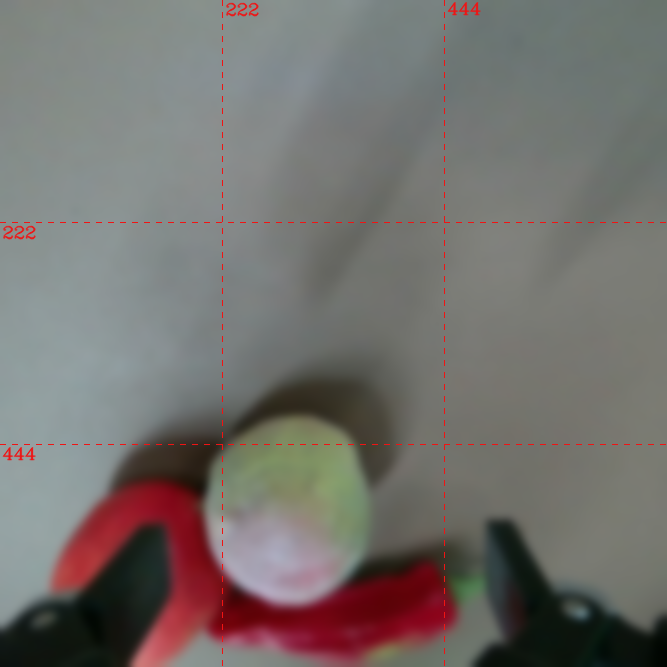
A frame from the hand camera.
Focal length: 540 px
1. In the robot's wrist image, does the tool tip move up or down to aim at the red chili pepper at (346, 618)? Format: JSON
{"answer": "down"}
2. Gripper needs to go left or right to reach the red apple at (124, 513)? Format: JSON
{"answer": "left"}
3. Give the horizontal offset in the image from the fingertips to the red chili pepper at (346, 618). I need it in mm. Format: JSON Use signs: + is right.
{"right_mm": 3}
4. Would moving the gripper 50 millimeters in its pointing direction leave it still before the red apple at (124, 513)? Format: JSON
{"answer": true}
